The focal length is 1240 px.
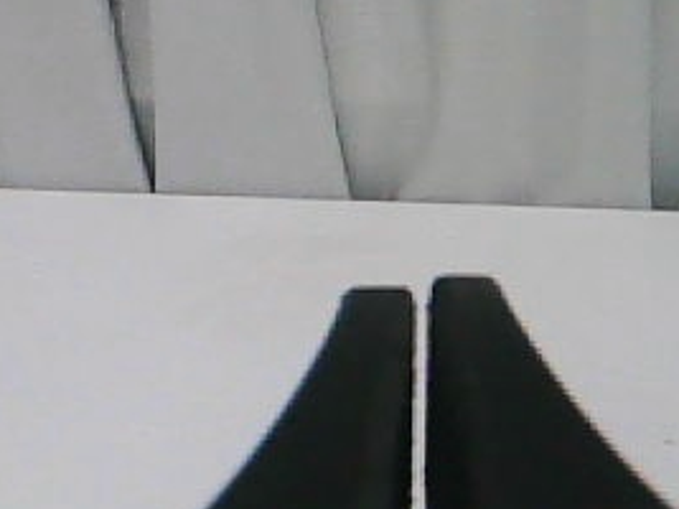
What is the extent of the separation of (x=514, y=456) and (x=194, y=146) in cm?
64.3

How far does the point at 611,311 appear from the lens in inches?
24.16

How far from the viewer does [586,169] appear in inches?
26.91

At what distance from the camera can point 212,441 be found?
0.553 m

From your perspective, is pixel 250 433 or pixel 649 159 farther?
pixel 649 159

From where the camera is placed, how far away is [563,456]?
0.088 meters

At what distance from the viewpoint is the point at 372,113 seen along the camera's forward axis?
689 millimetres

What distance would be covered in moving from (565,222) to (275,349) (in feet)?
0.602

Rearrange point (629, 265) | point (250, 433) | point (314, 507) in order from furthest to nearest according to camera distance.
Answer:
1. point (629, 265)
2. point (250, 433)
3. point (314, 507)

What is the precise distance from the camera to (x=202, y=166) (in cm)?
72.7

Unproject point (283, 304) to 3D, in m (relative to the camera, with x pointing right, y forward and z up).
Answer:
(-0.028, 0.636, -0.024)

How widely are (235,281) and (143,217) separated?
91 millimetres

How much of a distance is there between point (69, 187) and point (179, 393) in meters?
0.214

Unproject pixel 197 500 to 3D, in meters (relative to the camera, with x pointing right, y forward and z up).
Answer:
(-0.055, 0.519, -0.095)

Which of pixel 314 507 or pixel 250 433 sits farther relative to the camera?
pixel 250 433

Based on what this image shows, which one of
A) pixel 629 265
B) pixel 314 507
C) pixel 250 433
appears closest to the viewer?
pixel 314 507

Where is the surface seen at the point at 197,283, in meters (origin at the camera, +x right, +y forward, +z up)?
(-0.073, 0.656, -0.014)

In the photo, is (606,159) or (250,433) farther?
(606,159)

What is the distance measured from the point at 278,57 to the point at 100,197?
0.145m

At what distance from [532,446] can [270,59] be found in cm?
60.1

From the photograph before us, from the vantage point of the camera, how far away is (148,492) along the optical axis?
526mm

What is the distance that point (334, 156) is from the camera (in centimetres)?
70.4

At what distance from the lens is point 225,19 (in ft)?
2.194
